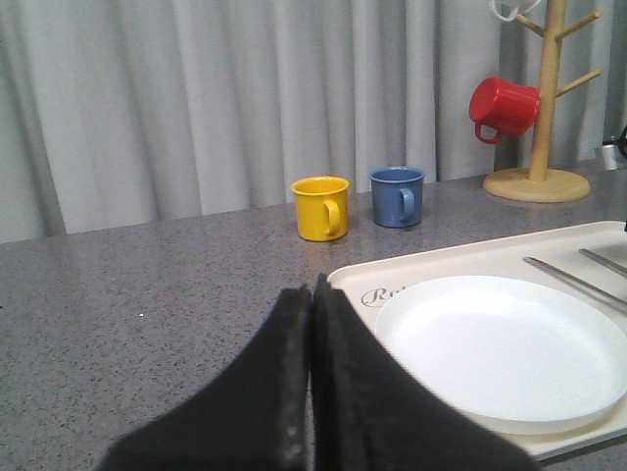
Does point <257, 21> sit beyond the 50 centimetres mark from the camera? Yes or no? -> Yes.
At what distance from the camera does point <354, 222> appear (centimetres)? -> 69.5 centimetres.
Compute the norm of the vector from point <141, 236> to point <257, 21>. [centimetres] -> 35.9 centimetres.
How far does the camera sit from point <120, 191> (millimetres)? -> 728 millimetres.
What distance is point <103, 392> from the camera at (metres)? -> 0.380 metres.
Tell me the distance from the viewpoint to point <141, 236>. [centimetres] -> 70.1 centimetres.
